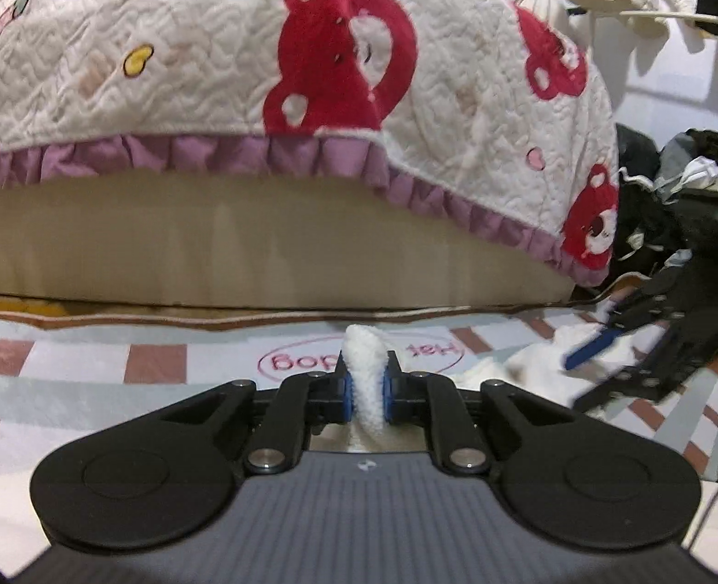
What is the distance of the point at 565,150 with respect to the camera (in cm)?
49.4

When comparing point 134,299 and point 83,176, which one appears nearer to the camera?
point 83,176

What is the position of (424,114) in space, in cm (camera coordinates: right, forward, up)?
(8.6, 40.7, 23.5)

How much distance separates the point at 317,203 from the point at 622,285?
832mm

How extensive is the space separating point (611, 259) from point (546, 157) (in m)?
0.429

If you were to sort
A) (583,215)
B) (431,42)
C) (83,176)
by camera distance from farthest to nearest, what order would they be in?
(583,215), (431,42), (83,176)

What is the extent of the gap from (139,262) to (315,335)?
25.3 cm

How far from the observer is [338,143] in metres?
0.348

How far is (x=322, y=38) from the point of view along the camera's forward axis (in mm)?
315

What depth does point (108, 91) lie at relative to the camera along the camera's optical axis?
253mm

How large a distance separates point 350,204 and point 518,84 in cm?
34.1

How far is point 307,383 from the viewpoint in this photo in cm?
10.0

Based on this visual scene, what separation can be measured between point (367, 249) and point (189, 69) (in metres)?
0.335

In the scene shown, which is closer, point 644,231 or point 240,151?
point 240,151

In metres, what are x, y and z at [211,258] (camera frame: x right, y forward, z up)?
(-0.190, 0.411, 0.042)

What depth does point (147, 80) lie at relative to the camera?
270 mm

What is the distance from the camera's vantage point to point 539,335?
22.10 inches

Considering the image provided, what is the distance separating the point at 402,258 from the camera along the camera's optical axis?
0.509 m

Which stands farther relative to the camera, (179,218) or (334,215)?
(334,215)

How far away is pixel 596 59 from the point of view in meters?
0.849

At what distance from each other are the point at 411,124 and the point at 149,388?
436 mm

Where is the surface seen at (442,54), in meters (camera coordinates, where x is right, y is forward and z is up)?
(0.114, 0.381, 0.327)

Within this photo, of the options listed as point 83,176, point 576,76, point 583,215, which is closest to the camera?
point 83,176
